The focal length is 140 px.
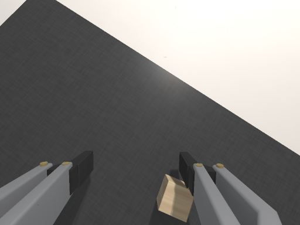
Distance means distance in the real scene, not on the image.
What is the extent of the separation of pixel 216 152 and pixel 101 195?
12.6 cm

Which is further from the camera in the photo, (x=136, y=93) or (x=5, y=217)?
(x=136, y=93)

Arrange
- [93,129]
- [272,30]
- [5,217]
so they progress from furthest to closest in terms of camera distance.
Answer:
[272,30], [93,129], [5,217]

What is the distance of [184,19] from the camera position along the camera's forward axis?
18.1cm

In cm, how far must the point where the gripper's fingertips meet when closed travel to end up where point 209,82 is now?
11.9

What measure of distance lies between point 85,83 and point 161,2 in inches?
5.62

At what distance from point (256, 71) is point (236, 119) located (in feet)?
0.217

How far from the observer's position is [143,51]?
0.566 ft

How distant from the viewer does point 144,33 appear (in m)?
0.177

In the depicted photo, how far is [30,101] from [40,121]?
0.087 ft

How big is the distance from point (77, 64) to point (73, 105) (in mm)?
49

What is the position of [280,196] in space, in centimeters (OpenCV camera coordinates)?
(13.3, 8.5, 14.5)

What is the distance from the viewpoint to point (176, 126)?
15.7cm

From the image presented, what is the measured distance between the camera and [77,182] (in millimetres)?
106

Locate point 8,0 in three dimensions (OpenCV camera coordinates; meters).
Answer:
(-0.181, -0.143, 0.183)

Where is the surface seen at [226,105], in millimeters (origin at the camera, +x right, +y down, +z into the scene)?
(86, -8, 162)

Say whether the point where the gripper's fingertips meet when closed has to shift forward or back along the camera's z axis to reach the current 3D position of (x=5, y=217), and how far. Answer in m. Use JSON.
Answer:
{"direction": "back", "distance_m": 0.080}

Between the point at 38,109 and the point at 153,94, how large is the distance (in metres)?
0.128

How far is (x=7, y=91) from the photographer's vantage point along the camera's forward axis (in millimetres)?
161

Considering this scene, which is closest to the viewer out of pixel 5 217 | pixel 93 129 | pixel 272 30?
pixel 5 217

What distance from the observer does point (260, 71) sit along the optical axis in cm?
17.0

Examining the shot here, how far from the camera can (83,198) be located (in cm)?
14.2

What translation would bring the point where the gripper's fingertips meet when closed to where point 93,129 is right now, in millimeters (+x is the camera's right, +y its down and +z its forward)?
(-49, -26, 21)

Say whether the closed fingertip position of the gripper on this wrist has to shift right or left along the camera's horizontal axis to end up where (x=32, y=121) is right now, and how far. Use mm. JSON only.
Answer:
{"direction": "left", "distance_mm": 115}

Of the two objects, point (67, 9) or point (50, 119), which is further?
point (67, 9)

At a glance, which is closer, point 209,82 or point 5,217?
point 5,217

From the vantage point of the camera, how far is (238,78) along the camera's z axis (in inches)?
6.61
